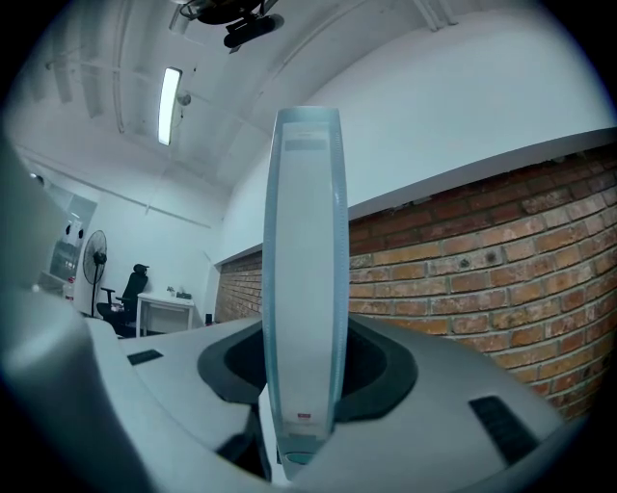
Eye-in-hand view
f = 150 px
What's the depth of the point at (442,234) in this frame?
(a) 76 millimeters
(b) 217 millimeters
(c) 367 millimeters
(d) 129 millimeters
(c) 367 millimeters
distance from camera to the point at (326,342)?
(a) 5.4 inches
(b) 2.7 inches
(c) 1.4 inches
(b) 2.7 inches
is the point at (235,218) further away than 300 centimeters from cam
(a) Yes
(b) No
(b) No
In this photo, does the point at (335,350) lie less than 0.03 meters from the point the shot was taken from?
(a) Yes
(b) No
(b) No
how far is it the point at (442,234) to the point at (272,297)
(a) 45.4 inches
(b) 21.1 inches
(b) 21.1 inches
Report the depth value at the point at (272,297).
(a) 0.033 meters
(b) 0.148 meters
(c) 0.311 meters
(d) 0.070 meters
(d) 0.070 meters
